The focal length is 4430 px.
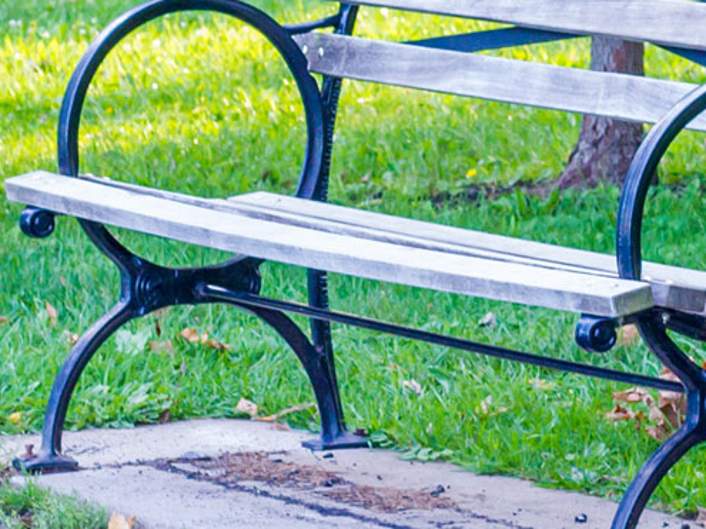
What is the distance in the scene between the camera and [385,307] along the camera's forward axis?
408 inches

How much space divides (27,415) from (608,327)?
2788 mm

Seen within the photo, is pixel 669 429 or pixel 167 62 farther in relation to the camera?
pixel 167 62

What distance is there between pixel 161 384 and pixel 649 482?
2640mm

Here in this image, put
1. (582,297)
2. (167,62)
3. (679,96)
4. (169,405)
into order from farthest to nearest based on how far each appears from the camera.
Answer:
(167,62) → (169,405) → (679,96) → (582,297)

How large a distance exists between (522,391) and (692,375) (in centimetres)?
246

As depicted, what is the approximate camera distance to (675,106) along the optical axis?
23.8 ft

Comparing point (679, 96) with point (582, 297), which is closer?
point (582, 297)

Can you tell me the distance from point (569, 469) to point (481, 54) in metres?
0.92

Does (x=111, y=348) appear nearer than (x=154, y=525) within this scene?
No

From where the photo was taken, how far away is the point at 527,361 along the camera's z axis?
24.4 feet

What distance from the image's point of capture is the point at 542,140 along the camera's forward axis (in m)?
13.8

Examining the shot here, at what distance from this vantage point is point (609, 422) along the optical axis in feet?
28.9

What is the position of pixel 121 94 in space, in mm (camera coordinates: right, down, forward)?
(-794, -584, 15256)

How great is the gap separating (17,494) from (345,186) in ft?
16.1

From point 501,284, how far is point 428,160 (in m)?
6.69

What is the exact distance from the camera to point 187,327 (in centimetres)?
1027

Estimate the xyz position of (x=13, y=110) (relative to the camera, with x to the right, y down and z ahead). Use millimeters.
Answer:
(-1113, -506, 14576)

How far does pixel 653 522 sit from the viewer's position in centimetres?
789

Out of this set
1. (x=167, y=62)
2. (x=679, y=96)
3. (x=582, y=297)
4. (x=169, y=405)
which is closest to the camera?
(x=582, y=297)

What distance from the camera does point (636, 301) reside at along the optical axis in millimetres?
6528

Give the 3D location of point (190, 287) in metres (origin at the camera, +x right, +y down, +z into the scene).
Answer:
(-0.31, 0.04, 8.54)

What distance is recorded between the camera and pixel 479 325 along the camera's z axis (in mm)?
10093
